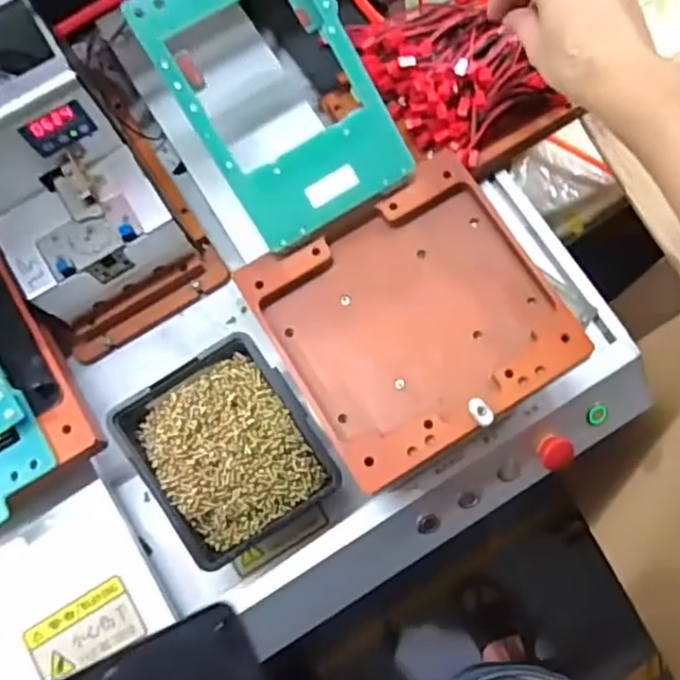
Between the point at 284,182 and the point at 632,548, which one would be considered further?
the point at 632,548

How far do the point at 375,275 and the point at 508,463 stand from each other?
0.188 meters

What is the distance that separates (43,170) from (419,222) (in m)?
0.281

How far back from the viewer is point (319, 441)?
1.612 ft

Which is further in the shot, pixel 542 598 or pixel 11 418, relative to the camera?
pixel 542 598

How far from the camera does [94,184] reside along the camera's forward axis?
53.6 cm

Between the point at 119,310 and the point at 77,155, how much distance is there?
0.399 feet

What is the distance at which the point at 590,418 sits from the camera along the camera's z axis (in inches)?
20.87

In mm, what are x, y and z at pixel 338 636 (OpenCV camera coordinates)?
(-2, 573, 1235)

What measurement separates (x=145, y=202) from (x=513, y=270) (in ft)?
0.929

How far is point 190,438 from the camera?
0.496 meters

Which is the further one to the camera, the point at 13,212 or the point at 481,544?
the point at 481,544

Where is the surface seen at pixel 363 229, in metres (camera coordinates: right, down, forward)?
(0.021, -0.085, 0.530)

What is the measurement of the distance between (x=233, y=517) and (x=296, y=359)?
0.125 m

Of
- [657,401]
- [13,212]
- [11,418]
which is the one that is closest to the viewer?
[11,418]

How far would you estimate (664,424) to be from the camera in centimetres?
60.2

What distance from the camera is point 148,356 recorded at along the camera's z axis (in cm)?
58.6

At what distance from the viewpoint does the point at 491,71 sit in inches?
21.94

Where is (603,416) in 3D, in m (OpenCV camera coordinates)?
(0.223, 0.065, 0.531)

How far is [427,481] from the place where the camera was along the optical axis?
0.519 meters

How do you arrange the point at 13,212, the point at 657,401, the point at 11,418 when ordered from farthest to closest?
the point at 657,401 → the point at 13,212 → the point at 11,418

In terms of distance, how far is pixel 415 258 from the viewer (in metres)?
0.523

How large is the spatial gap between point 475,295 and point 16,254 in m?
0.343
